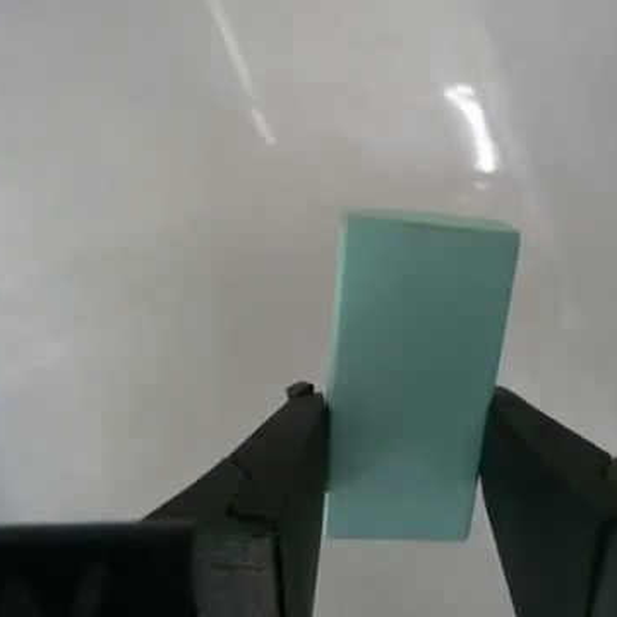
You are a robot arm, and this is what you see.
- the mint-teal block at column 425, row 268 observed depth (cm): 9.3
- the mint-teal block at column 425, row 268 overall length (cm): 5.9
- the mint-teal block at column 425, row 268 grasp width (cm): 2.8
